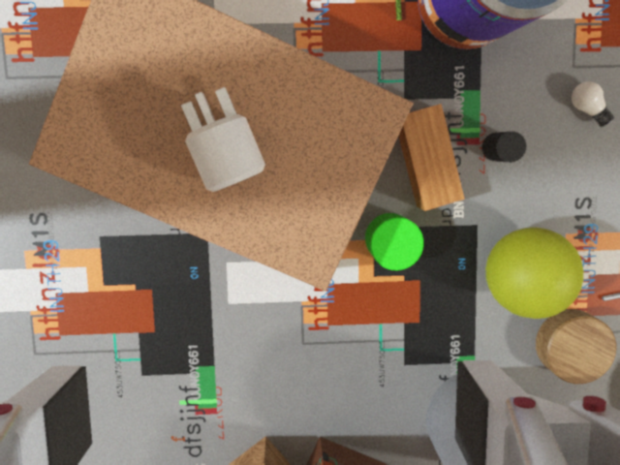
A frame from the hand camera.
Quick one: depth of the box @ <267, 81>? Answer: 0.353 metres
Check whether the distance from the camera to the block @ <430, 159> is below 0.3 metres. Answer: no
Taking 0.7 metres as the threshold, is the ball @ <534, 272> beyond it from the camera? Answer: no
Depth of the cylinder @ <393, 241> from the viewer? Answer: 0.410 metres
